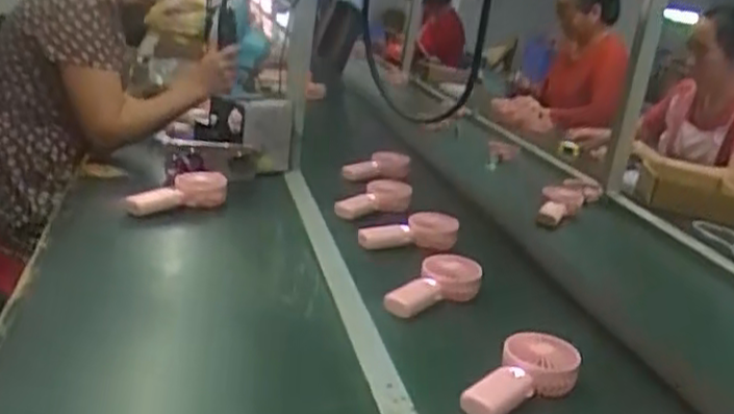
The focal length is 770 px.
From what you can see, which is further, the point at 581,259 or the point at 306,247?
the point at 581,259

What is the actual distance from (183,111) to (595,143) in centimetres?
113.0

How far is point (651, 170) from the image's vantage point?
179.0 cm

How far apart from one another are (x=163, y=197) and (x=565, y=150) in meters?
1.282

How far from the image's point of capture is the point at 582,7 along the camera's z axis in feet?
8.330

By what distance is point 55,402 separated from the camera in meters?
0.699

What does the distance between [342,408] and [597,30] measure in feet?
7.073

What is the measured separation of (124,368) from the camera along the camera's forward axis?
880 millimetres

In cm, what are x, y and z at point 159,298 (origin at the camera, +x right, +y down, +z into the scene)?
(-26.6, 11.8, 99.0)

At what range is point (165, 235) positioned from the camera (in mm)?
1212

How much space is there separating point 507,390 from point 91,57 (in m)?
1.037

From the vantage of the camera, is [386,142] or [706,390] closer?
[706,390]

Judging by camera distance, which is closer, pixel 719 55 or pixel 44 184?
pixel 44 184

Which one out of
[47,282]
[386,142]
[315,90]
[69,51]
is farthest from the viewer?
[315,90]

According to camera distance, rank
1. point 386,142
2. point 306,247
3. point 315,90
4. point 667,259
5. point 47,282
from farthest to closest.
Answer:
point 315,90, point 386,142, point 667,259, point 306,247, point 47,282

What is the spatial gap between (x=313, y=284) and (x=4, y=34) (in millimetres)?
843

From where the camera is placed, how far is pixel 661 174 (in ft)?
5.877

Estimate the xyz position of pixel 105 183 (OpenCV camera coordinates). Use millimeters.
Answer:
(-458, -42, 1351)

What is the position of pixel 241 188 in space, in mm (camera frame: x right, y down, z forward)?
(-251, -37, 1536)

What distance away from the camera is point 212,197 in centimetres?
131.4

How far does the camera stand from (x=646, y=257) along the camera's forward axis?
1.612 m

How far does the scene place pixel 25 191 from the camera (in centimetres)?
151.3

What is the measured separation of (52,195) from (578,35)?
193.8 cm
